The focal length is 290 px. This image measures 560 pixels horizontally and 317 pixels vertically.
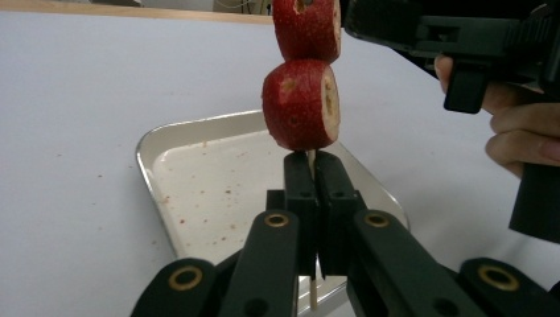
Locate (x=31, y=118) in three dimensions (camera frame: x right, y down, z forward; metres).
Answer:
(-0.178, -0.029, 0.203)

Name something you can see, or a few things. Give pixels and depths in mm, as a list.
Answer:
- skewer (311, 159): 99 mm

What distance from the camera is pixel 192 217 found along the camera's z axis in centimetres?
17.4

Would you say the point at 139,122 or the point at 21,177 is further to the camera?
the point at 139,122

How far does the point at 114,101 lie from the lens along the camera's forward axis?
0.238 m

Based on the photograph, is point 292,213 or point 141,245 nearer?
point 292,213

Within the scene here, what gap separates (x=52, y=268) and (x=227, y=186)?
0.332 ft

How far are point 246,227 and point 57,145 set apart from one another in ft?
0.457

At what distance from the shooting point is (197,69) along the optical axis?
1.009 ft

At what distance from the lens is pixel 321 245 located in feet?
0.268

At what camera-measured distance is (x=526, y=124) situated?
14.8 centimetres

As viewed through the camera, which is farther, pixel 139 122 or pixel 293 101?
pixel 139 122

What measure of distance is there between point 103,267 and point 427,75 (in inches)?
19.80

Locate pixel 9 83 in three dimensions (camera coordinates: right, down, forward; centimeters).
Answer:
(-21.1, -5.8, 22.3)

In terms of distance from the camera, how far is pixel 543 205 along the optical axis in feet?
0.492

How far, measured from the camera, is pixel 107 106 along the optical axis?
23.2 centimetres

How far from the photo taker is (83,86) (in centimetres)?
24.2

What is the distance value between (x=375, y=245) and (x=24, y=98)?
27.2 centimetres
